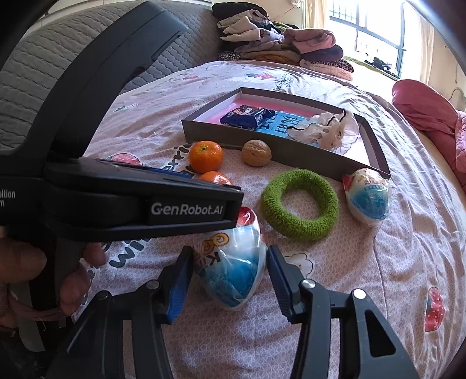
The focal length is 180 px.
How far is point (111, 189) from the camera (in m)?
0.038
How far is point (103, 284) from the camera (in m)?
0.118
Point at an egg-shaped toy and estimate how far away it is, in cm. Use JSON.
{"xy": [231, 262], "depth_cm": 9.0}
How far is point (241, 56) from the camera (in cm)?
98.4
